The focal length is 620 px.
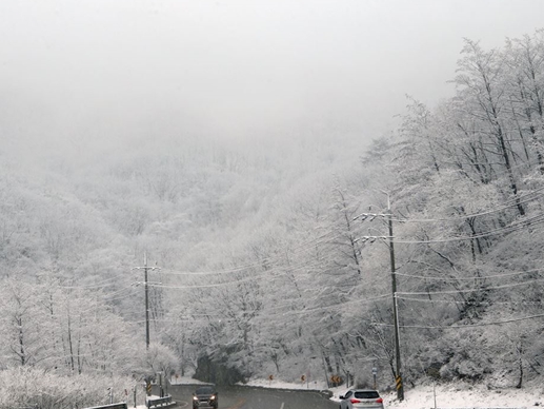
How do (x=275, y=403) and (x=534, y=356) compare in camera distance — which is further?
(x=275, y=403)

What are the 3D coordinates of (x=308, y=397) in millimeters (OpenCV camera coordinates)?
(3233, 16885, 54232)

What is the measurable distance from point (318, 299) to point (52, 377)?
26.3m

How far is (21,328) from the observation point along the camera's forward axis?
48.9 meters

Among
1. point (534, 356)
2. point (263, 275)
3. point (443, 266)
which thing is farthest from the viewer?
point (263, 275)

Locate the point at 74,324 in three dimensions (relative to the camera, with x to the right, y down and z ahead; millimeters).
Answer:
(-17969, 10857, 56937)

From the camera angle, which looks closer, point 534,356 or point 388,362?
point 534,356

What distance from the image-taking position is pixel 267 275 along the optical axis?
242ft

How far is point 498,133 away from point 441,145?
446 cm

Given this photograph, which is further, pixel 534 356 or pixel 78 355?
pixel 78 355

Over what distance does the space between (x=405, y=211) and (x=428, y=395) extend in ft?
56.9

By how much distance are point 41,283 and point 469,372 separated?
4014 cm

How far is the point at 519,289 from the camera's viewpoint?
37.2m

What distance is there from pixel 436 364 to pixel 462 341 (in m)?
4.40

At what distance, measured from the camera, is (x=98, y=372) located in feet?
183

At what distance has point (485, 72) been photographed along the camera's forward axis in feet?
145

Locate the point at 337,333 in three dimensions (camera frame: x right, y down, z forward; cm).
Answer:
(547, 1078, 5174)

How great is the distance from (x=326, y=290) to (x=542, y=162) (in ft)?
64.9

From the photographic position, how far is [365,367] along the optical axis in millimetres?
53071

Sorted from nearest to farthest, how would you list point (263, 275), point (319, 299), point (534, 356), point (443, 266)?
point (534, 356) → point (443, 266) → point (319, 299) → point (263, 275)

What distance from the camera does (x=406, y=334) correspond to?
1850 inches

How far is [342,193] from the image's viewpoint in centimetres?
5169

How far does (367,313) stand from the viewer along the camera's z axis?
4735 cm
